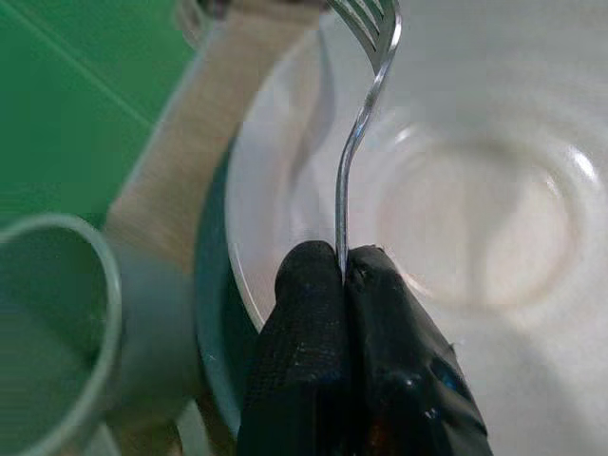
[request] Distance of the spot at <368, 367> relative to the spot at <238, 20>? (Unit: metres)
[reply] 0.257 metres
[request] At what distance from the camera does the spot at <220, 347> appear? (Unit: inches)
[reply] 6.3 inches
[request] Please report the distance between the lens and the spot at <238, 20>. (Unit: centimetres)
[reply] 25.5 centimetres
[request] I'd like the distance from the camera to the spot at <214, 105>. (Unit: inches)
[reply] 9.5 inches
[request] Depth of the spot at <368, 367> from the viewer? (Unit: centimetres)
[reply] 6.0 centimetres
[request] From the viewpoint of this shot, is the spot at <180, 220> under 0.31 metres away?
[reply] yes
